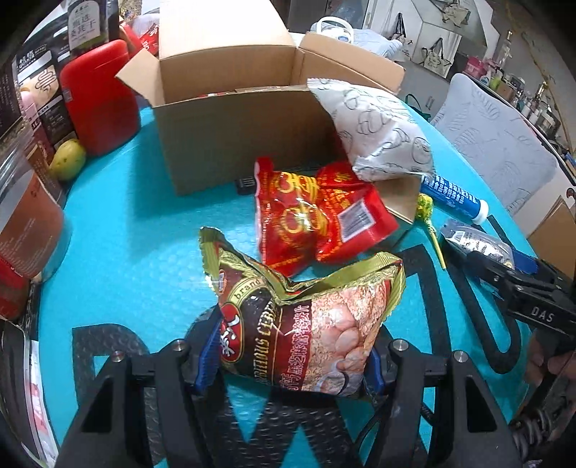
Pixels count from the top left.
Query: open gripper how much for the red snack bag at pixel (316, 220)? Measure in centimeters.
Result: I'd say 7.8 centimetres.
Query: quick check: the cardboard box or the cereal bag at pixel (302, 324) closer to cam?
Result: The cereal bag is in front.
Query: How far back from the lens is the red snack bag at pixel (316, 220)? Measure in centimeters.
Result: Looks like 13.5 centimetres.
